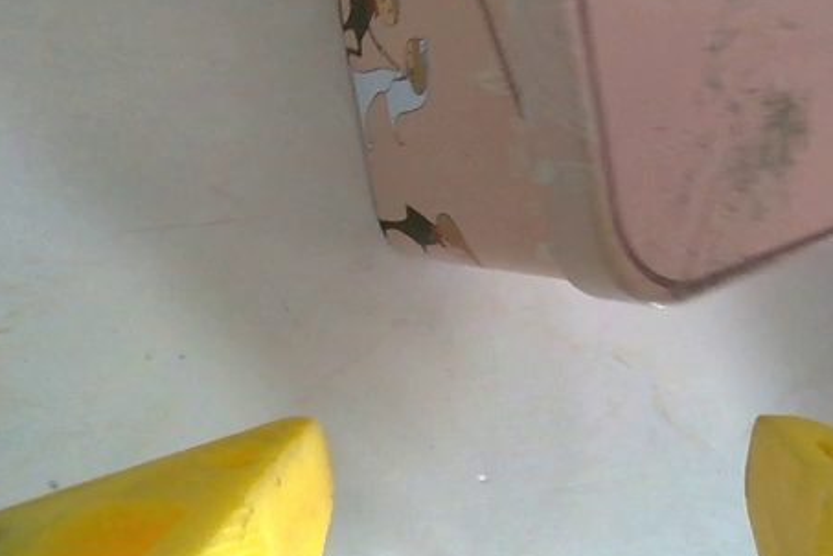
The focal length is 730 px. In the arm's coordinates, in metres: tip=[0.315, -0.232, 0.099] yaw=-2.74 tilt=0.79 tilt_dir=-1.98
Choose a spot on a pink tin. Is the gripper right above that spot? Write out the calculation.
Pink tin: at (690, 10)
Going straight down, the gripper lands at: (315, 362)
Gap right in the picture ≈ 0.028 m
Gap up in the picture ≈ 0.062 m
Picture right, in the arm's axes = (cos(yaw), sin(yaw)) = (cos(-2.74), sin(-2.74)) = (-0.920, -0.391)
Picture up, in the arm's axes = (-sin(yaw), cos(yaw)) = (0.391, -0.920)
Move = gap right × picture right + gap up × picture up = 0.028 × (-0.920, -0.391) + 0.062 × (0.391, -0.920) = (-0.002, -0.068) m
Goal = tip + move = (0.315, -0.232) + (-0.002, -0.068) = (0.313, -0.300) m
Length of the move = √((-0.002)² + (-0.068)²) = 0.068 m
Lined up (within 0.02 m)? 0.068 ≥ 0.02, so no
